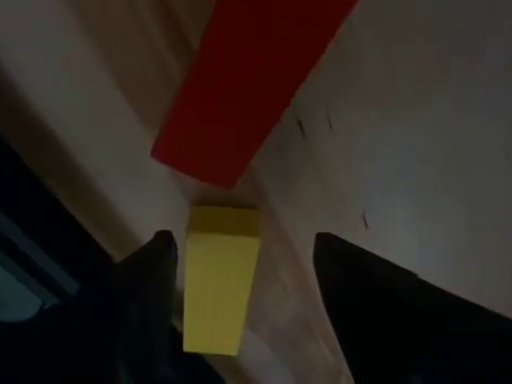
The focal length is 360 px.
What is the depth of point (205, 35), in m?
0.075
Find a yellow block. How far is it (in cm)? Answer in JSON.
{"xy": [224, 232], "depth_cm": 11.2}
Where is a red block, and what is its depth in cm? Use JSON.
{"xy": [277, 19], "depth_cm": 7.2}
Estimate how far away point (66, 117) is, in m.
0.106
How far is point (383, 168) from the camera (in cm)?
11.0
